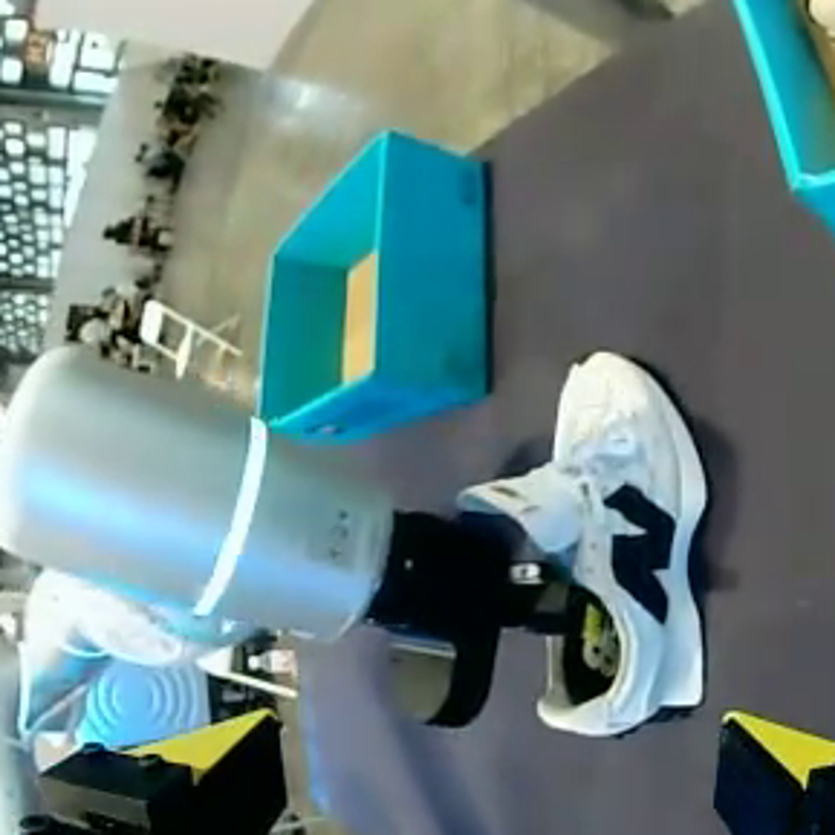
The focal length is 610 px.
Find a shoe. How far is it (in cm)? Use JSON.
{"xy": [613, 507], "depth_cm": 41.9}
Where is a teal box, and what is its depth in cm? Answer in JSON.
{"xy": [408, 203], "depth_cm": 58.5}
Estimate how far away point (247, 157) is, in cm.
460.5
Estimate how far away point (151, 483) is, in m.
0.217
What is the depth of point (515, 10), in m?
1.862
